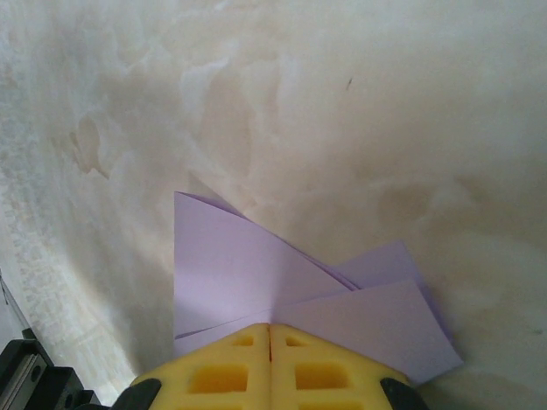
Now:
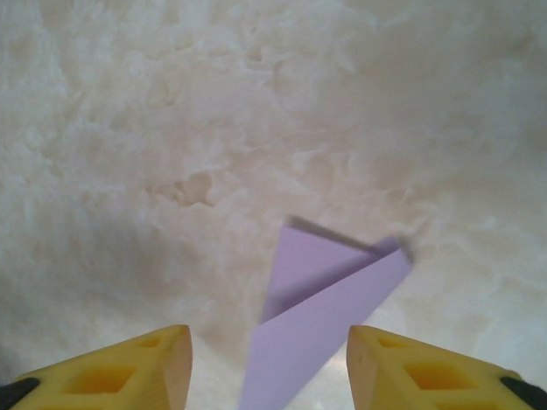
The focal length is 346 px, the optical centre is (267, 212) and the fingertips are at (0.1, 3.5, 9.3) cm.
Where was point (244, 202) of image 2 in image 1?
[135, 177]
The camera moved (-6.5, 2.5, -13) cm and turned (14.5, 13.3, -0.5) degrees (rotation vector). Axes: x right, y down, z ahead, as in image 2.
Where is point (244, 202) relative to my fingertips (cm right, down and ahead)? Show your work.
Same point in image 1: (135, 177)
Lens distortion: small
Corrected for the turn = (135, 177) rotated by (-14.5, -13.3, 0.5) degrees = (30, 265)
Disparity in x = 30 - 244 = -214 px
Pixels from centre = 30 - 267 = -237 px
Depth = (focal length * move right - pixels from centre * move ahead) / disparity = (346 * (-6.5) - (-237) * (-13)) / (-214) = (-2249 - 3081) / (-214) = -5330 / (-214) = 24.9 cm
Right of the camera = (x - centre x) * depth / focal length = (244 - 267) * 24.9 / 346 = -1.7 cm
Down from the camera = (y - centre y) * depth / focal length = (202 - 212) * 24.9 / 346 = -0.7 cm
From the fingertips = (right, down, depth) - fingertips = (-1.7, -0.7, 24.9) - (0.1, 3.5, 9.3) = (-1.8, -4.2, 15.6) cm
Between the fingers? no
